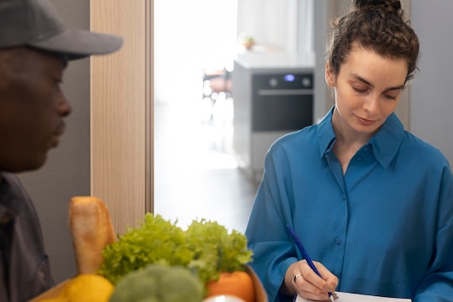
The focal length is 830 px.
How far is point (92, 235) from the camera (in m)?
1.239
